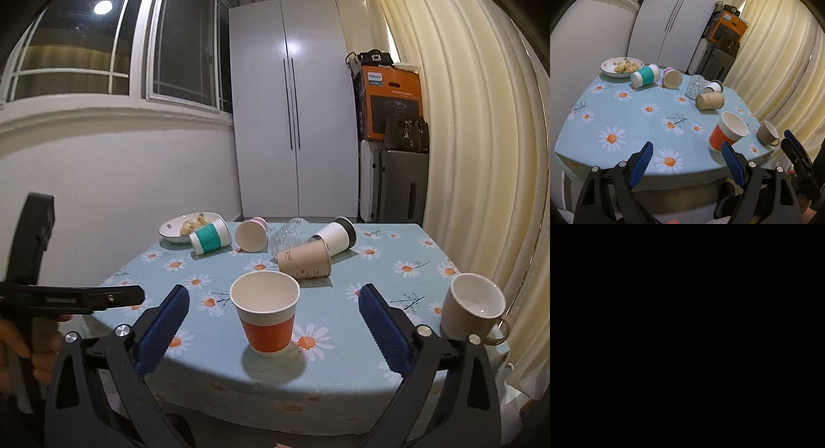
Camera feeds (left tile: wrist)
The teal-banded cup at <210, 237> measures 63 mm across.
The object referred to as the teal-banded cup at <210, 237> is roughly 95 mm long.
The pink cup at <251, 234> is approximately 77 mm in width.
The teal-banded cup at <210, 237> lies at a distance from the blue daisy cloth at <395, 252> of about 434 mm.
